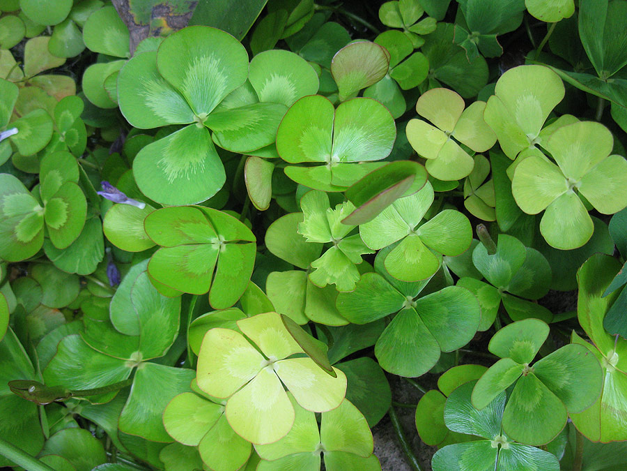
The yellow-green clover leaf at [263, 378] has a width of 4.2 centimeters.
